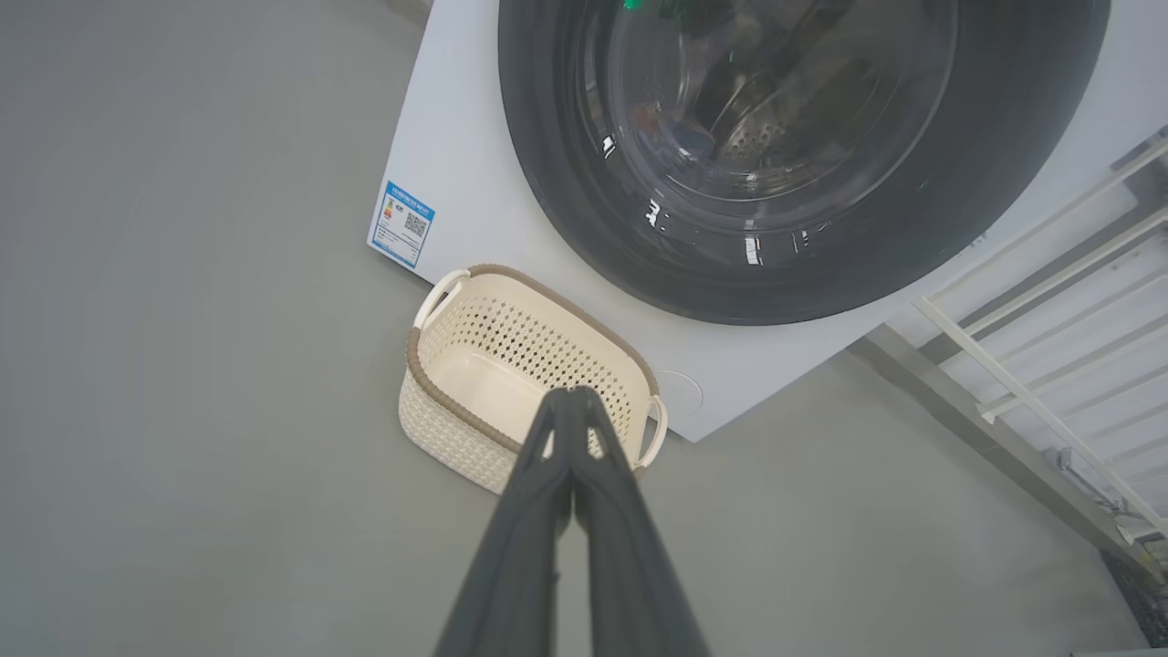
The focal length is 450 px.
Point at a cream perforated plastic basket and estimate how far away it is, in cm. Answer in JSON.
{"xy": [505, 343], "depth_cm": 60.8}
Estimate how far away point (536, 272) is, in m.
0.56
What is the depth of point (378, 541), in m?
0.41
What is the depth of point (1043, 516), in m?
1.34
